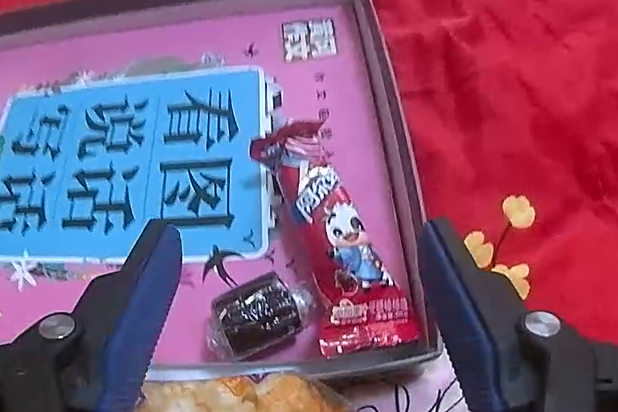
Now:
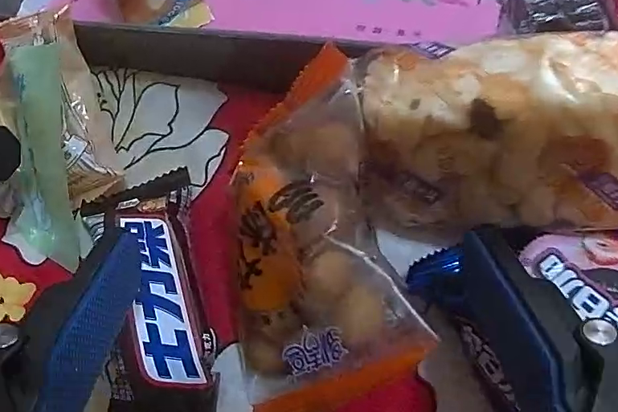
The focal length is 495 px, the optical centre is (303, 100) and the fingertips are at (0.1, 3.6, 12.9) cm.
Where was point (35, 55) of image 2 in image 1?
out of view
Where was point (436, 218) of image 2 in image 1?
out of view
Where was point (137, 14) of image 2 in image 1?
out of view
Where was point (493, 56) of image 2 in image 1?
[174, 404]
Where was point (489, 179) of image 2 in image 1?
out of view
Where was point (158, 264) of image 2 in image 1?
out of view
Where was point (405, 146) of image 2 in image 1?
out of view
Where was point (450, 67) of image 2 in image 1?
out of view
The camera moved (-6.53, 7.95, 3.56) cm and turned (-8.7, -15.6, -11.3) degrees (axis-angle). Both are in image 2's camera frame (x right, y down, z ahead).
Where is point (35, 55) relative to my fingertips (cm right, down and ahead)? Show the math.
Match in image 1: out of view, so can't triangulate
Depth ≈ 15.2 cm
Right of the camera ≈ -9.2 cm
Down from the camera ≈ -1.5 cm
Offset = (right, down, depth) - fingertips = (-9.2, -1.5, 15.2) - (0.1, 3.6, 12.9) = (-9.3, -5.1, 2.3) cm
Between the fingers? no
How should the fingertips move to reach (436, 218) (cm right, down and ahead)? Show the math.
Match in image 1: out of view, so can't triangulate
Depth ≈ 13.1 cm
Right of the camera ≈ 3.7 cm
Down from the camera ≈ 3.3 cm
Offset = (right, down, depth) - fingertips = (3.7, 3.3, 13.1) - (0.1, 3.6, 12.9) = (3.6, -0.3, 0.2) cm
Between the fingers? maybe
